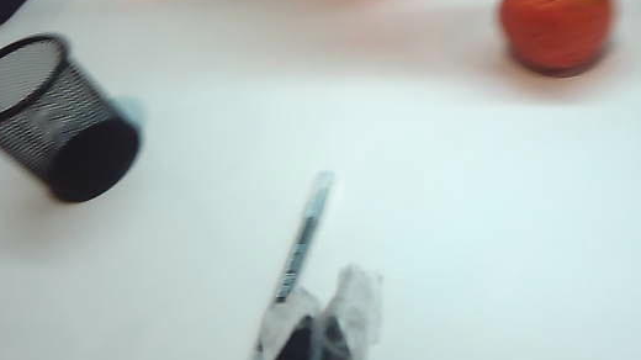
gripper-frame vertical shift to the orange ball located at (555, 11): 4.5 centimetres down
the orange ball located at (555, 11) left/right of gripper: right
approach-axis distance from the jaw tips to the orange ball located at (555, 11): 26.0 centimetres
